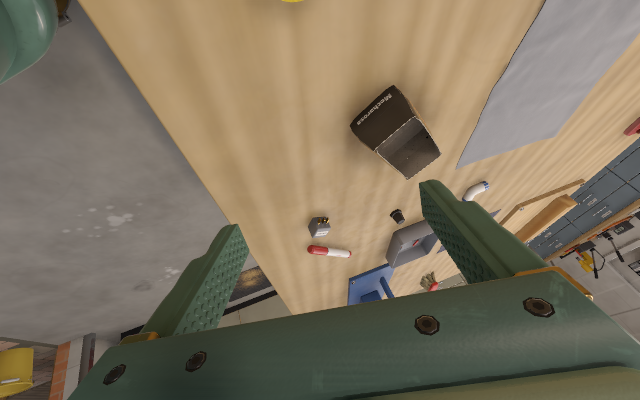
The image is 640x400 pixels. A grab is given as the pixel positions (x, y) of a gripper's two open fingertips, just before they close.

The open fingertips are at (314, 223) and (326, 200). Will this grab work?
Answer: No

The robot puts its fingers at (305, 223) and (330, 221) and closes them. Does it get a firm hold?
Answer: Yes

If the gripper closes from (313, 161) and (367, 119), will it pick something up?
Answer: No

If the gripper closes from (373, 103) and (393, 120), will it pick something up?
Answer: Yes

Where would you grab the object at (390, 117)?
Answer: [[350, 138], [411, 91]]

